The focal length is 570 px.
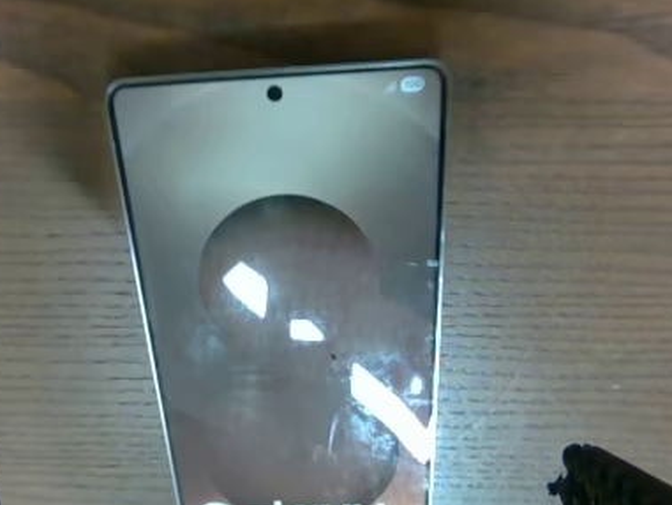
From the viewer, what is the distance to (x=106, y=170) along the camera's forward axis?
0.141 meters

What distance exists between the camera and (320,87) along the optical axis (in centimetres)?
13.0

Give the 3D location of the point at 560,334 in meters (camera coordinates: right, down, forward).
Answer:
(0.063, 0.023, 0.167)

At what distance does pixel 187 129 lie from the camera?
5.16 inches

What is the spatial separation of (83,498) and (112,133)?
121 mm

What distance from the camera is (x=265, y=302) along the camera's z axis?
14.7cm

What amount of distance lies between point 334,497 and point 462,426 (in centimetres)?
4.5

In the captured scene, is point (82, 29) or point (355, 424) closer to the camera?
point (82, 29)

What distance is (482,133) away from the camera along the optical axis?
145mm

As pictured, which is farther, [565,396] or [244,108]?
[565,396]

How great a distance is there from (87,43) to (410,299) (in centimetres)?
9.9

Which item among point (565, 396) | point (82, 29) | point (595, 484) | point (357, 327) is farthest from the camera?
point (565, 396)

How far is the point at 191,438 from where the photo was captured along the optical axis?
0.161m

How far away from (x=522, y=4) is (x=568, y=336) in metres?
0.089

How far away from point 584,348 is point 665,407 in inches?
1.39

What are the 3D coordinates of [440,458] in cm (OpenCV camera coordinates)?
(3.2, 6.4, 18.0)

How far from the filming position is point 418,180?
137mm

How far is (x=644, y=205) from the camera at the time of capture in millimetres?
155

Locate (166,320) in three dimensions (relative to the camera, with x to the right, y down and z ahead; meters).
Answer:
(-0.045, 0.018, 0.148)

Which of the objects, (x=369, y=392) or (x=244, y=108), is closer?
(x=244, y=108)

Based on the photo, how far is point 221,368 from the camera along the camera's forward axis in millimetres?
153

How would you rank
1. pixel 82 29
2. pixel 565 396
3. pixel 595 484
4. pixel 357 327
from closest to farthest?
pixel 595 484 → pixel 82 29 → pixel 357 327 → pixel 565 396

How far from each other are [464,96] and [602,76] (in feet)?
0.107
